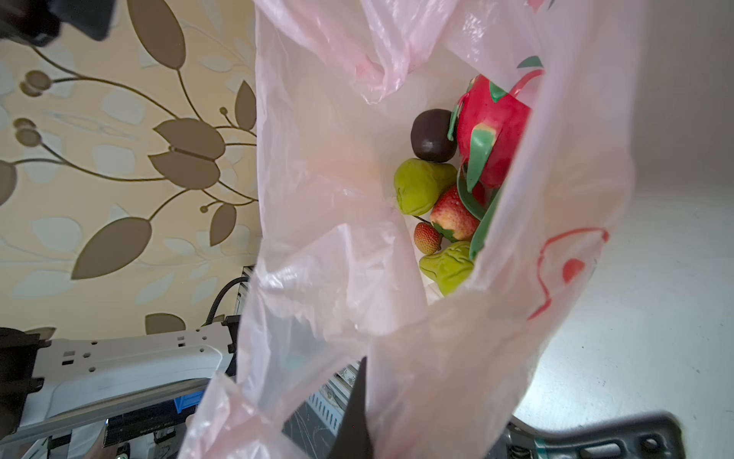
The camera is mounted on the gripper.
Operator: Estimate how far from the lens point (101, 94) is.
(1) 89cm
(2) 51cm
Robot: (2) 51cm
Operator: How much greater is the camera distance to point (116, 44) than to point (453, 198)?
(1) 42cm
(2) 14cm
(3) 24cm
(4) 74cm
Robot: (3) 24cm
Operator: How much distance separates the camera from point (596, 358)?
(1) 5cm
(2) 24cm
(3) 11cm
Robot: (2) 24cm
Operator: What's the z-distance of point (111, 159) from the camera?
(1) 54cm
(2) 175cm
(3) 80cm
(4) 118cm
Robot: (1) 54cm
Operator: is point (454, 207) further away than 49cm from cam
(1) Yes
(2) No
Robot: (2) No
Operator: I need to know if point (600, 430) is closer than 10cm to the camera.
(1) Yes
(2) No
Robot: (2) No
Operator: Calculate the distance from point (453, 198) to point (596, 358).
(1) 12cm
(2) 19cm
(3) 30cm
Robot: (2) 19cm
